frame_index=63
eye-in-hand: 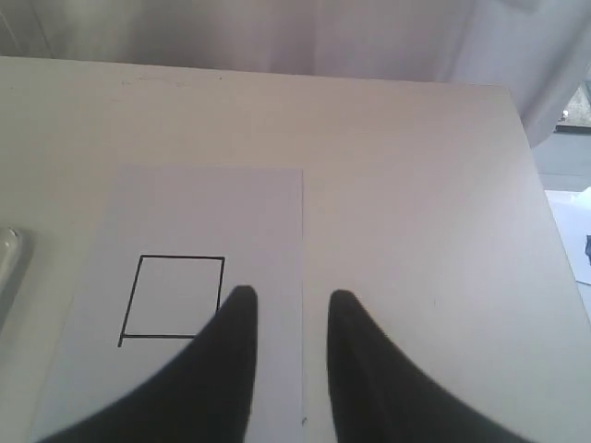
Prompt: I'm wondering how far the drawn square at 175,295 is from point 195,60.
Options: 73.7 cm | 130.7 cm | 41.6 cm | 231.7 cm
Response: 41.6 cm

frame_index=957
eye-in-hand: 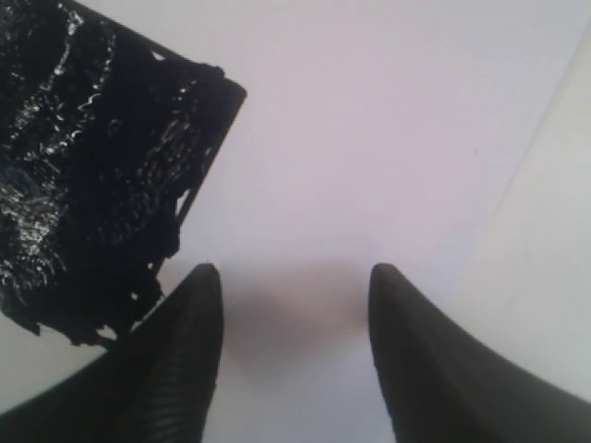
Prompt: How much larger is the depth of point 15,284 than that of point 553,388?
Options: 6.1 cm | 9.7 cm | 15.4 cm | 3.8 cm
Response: 6.1 cm

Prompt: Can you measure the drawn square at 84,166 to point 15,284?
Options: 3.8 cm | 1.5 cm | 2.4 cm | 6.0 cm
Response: 3.8 cm

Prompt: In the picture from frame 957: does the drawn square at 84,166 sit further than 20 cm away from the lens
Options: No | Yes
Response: No

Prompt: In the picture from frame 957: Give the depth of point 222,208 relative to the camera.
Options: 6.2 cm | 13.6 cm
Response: 13.6 cm

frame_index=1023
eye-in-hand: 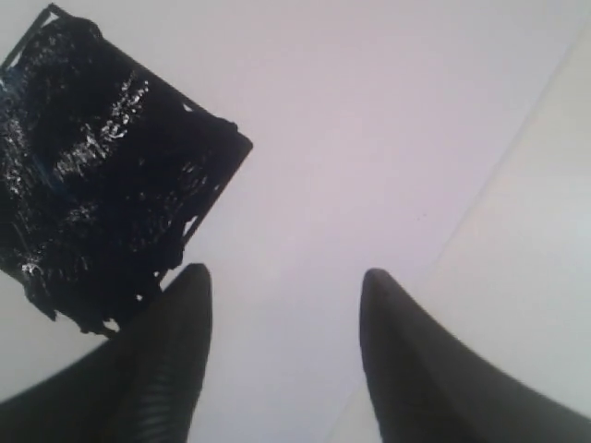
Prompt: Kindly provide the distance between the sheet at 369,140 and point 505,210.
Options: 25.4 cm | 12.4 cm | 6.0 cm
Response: 6.0 cm

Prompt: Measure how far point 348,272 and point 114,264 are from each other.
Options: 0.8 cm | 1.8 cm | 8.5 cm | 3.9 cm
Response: 8.5 cm

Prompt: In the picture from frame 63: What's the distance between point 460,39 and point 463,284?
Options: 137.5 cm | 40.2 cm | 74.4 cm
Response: 40.2 cm

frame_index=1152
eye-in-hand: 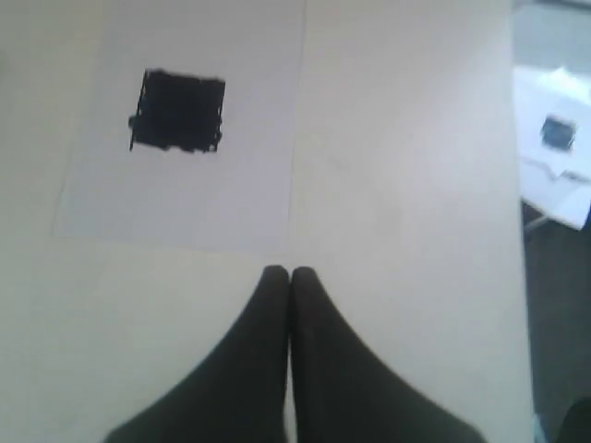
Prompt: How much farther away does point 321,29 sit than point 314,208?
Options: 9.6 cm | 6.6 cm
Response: 6.6 cm

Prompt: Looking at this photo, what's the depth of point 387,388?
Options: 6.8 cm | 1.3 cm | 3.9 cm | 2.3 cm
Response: 6.8 cm

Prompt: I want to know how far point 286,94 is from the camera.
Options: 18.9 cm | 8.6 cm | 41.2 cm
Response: 41.2 cm

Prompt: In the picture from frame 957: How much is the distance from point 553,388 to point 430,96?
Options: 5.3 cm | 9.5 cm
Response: 9.5 cm

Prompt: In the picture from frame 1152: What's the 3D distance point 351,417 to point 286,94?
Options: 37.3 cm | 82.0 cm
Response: 37.3 cm

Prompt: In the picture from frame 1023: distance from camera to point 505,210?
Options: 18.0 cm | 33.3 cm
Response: 18.0 cm

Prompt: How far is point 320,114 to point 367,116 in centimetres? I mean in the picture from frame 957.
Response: 1.4 cm

